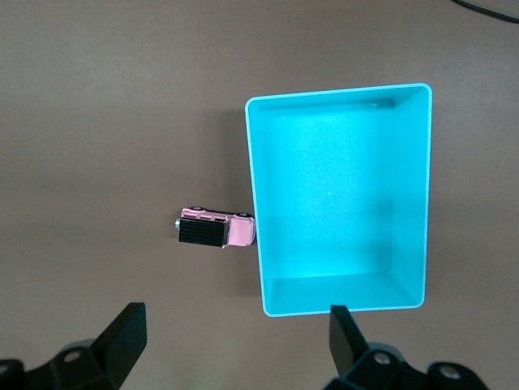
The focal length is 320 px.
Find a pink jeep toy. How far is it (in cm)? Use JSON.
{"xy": [203, 227], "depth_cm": 50.4}
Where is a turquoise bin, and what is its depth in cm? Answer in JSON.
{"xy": [339, 158], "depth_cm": 52.2}
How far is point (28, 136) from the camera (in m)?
0.527
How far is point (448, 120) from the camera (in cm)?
50.7
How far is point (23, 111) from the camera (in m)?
0.519
